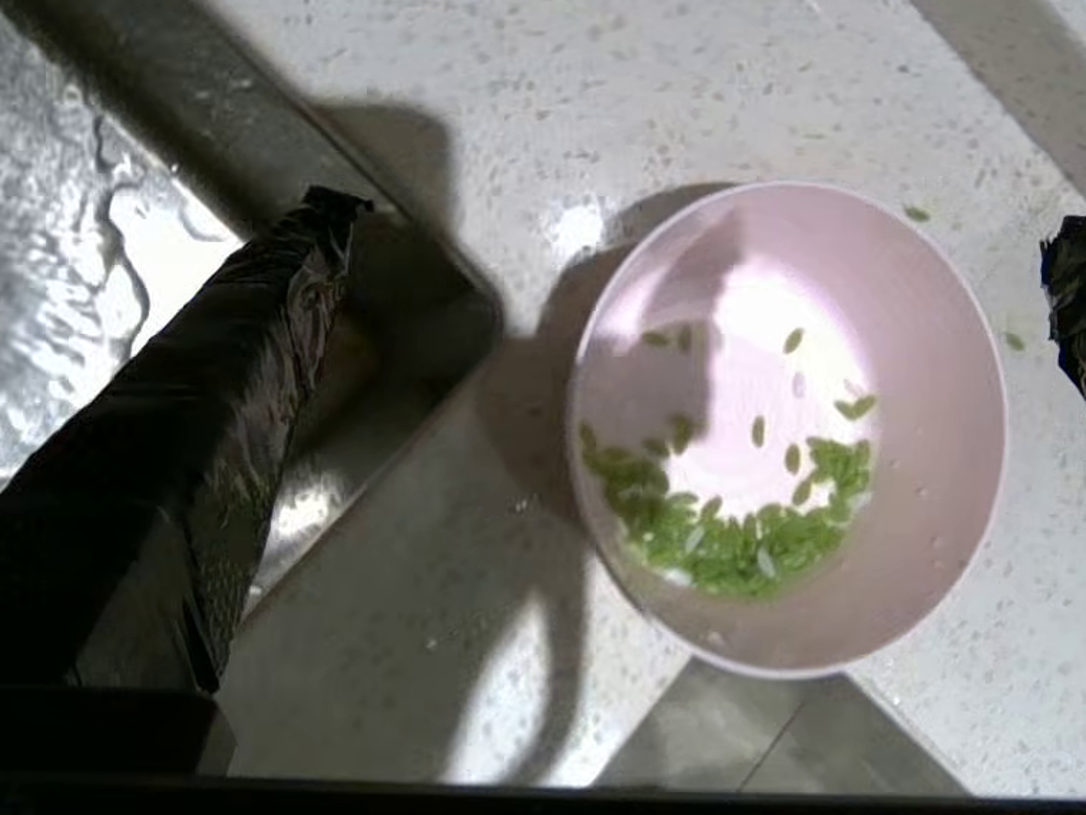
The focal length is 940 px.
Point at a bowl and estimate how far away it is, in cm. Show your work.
Location: (785, 427)
Edge pixels: (652, 618), (921, 233)
Apparent span = √((921 − 652)² + (618 − 233)²) = 470 px
Real span ≈ 12.3 cm
Distance from the camera = focal length × real span / apparent span = 940 × 12.3 / 470 = 24.6 cm
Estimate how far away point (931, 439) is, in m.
0.260
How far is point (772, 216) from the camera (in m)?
0.255
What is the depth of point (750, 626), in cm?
24.2
